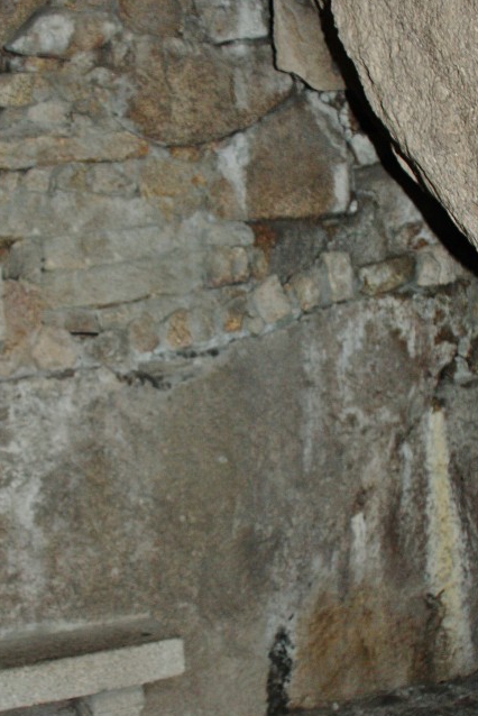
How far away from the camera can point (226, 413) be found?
10.5 feet

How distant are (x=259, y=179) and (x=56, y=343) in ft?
2.57

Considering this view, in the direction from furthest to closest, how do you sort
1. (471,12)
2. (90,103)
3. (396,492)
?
(396,492) > (90,103) > (471,12)

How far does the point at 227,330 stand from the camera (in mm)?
3195

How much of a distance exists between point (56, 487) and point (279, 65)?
139cm

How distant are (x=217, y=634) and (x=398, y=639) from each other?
66 centimetres

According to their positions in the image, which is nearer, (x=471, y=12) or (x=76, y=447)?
(x=471, y=12)

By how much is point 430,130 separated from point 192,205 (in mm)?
840

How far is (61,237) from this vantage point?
295 centimetres

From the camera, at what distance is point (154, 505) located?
313cm

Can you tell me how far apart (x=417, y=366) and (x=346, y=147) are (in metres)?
0.73

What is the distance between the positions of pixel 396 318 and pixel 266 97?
0.81 m

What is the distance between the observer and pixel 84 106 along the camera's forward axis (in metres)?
2.93

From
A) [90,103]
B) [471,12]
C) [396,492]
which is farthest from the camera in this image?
[396,492]

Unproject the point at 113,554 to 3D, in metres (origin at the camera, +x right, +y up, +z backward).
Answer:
(-0.36, -0.57, -3.09)

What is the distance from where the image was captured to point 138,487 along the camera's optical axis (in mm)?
3104

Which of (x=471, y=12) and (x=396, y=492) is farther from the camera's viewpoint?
(x=396, y=492)

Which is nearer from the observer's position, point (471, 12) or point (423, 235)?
point (471, 12)

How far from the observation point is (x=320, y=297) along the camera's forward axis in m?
3.32

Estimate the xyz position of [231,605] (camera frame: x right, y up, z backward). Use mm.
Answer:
(-22, -750, -3262)

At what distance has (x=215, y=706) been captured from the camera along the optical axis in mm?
3279

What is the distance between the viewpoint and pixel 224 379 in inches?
125

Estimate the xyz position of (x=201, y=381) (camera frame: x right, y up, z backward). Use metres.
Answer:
(-0.11, -0.07, -3.15)
